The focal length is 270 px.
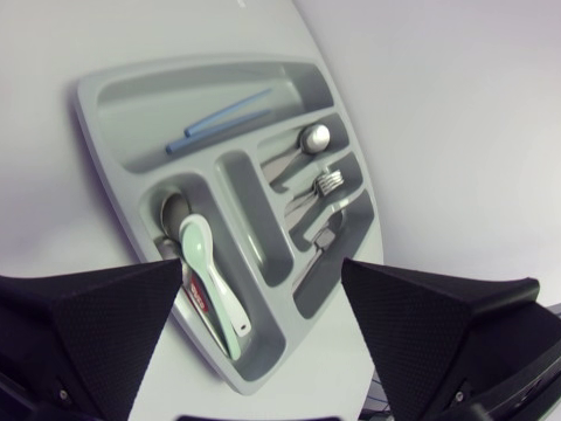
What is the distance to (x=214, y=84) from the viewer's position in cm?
25.4

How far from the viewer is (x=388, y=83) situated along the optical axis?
0.54 m

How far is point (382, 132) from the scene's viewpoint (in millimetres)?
597

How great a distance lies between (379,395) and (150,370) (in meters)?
1.06

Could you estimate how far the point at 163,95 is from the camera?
8.04 inches

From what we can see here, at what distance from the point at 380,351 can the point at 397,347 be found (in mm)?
12

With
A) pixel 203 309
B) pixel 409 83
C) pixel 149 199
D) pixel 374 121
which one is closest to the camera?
pixel 149 199

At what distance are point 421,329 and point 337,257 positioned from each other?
0.30 metres

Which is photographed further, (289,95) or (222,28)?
(289,95)

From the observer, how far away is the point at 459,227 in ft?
1.94

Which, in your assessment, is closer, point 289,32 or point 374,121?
point 289,32

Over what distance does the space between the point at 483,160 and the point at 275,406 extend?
2.107 feet

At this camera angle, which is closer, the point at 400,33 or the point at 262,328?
the point at 262,328

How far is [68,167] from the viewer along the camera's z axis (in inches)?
5.47

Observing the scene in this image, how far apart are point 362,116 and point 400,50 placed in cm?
19.3

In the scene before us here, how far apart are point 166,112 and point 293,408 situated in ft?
1.23

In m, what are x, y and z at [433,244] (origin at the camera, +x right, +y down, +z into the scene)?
(0.426, 0.100, 0.651)

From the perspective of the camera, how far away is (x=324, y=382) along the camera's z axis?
0.34 meters

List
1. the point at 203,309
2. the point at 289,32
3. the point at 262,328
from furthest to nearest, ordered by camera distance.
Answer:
the point at 289,32 > the point at 262,328 > the point at 203,309

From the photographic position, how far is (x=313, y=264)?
35.0 cm

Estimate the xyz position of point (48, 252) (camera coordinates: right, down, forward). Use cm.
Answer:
(-14.7, 2.9, 12.1)

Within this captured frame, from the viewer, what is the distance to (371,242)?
56.6 centimetres

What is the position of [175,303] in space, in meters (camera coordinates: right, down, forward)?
(-0.069, 0.063, 0.161)
